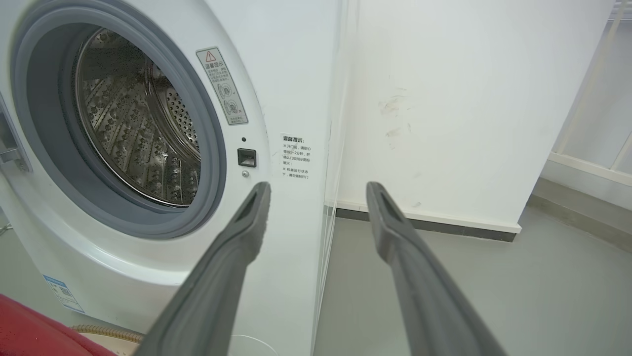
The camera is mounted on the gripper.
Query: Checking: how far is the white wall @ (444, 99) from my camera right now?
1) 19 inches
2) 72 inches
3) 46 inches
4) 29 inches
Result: 4
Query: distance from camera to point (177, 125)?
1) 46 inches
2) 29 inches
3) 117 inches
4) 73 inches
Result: 2
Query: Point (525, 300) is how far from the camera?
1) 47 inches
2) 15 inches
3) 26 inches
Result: 3
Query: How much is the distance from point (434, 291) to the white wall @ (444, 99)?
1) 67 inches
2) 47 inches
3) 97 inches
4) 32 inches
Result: 4
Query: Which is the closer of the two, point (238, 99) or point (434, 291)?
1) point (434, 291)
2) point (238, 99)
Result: 1
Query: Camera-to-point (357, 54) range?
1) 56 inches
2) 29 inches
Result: 2
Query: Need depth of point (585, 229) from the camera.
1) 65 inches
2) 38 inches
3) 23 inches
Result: 2
